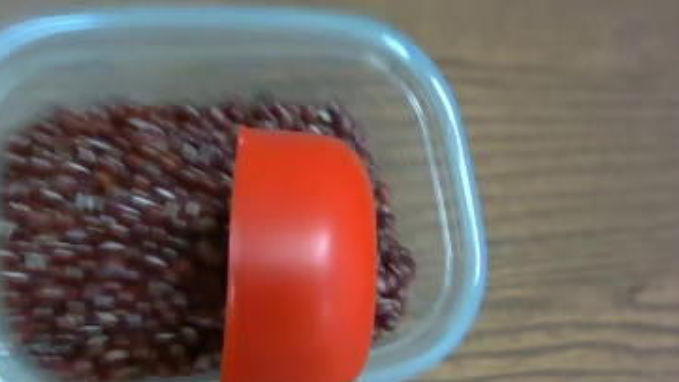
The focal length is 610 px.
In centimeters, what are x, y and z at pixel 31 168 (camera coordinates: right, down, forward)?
(-9.6, -0.7, 17.9)

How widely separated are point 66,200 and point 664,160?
0.31 meters

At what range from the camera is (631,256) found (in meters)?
0.33

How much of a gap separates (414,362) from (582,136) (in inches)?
7.66

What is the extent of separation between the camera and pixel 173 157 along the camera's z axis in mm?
199

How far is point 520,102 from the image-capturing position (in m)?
0.32

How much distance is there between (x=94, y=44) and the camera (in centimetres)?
16.5

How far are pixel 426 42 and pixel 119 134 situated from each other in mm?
165

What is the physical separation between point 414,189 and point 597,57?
0.18m

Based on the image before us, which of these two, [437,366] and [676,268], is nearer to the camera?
[437,366]

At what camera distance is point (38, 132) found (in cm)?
18.3

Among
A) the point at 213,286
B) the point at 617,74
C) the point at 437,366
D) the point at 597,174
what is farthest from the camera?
the point at 617,74

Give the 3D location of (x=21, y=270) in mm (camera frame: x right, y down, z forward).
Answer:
(-92, 23, 165)

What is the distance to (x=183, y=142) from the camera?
0.20 meters

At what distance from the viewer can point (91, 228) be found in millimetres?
179

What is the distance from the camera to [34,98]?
17.1 centimetres

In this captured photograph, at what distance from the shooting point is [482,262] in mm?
195

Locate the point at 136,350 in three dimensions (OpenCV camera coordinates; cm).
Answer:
(-6.0, 4.7, 17.1)

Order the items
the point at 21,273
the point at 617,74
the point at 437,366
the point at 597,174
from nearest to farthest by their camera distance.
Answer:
1. the point at 21,273
2. the point at 437,366
3. the point at 597,174
4. the point at 617,74

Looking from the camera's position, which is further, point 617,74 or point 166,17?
point 617,74

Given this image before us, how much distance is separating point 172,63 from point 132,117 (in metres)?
0.03

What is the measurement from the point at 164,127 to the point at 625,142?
0.811ft

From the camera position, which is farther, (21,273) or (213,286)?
(213,286)
